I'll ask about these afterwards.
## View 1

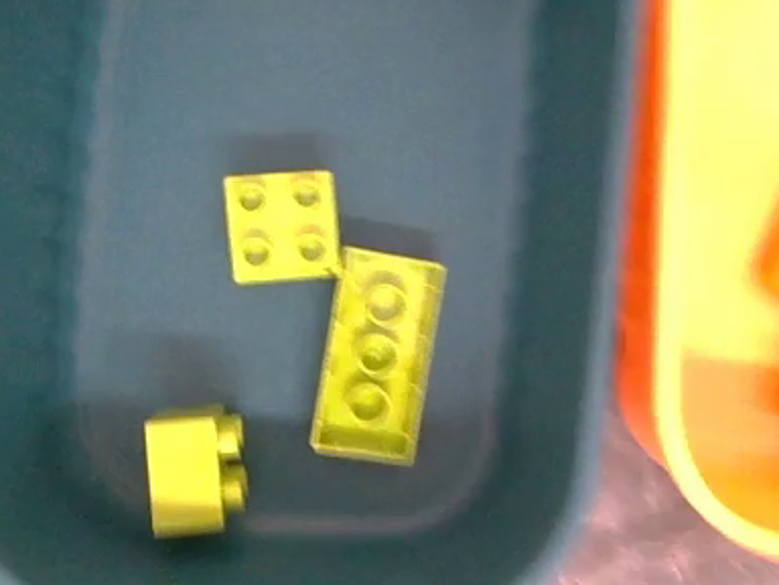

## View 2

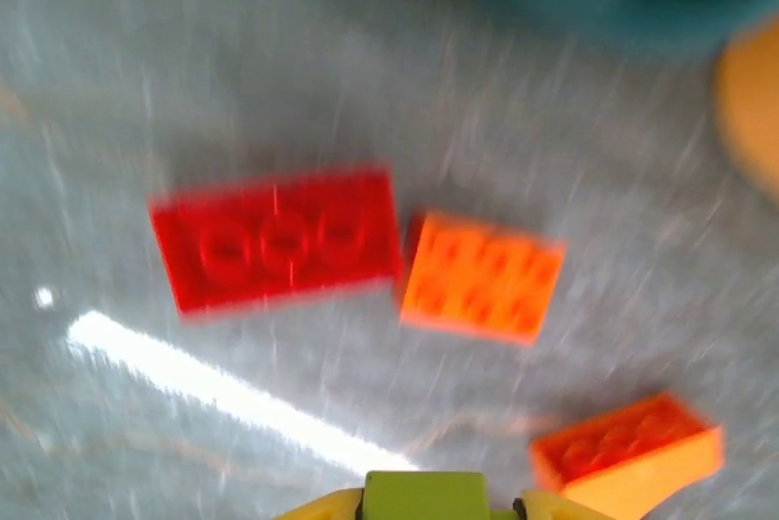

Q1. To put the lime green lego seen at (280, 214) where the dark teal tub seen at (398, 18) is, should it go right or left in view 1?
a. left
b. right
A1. b. right

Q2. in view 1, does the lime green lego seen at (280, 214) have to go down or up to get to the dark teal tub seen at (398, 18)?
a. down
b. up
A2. b. up

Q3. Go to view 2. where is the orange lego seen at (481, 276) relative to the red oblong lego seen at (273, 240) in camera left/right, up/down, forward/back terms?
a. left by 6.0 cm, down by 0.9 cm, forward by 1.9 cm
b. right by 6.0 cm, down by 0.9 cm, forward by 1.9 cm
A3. b. right by 6.0 cm, down by 0.9 cm, forward by 1.9 cm

